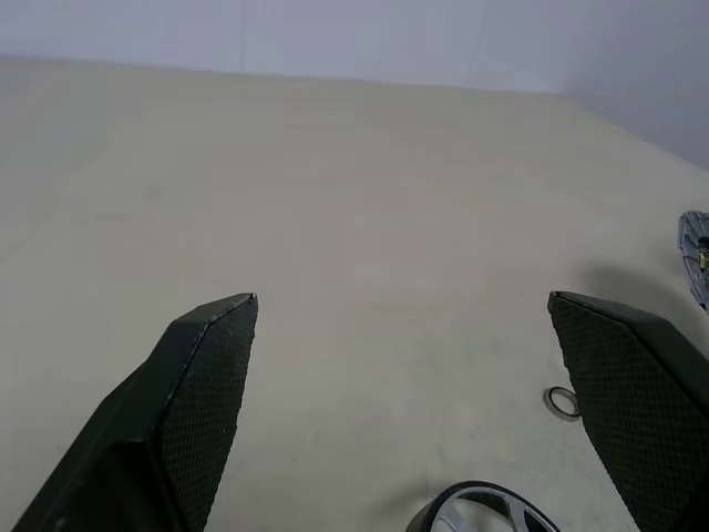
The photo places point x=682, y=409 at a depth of 6.2 cm.
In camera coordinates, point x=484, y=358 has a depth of 21.1 cm.
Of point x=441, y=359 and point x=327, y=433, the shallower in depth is point x=327, y=433.
